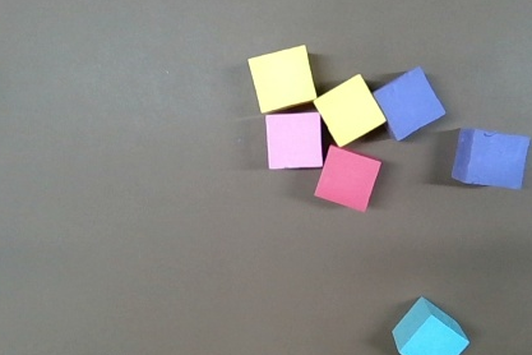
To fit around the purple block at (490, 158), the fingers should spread 0.073 m.
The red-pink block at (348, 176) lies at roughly 0.552 m from the camera.
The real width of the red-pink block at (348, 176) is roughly 0.060 m.
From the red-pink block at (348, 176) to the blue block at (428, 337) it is 0.212 m.
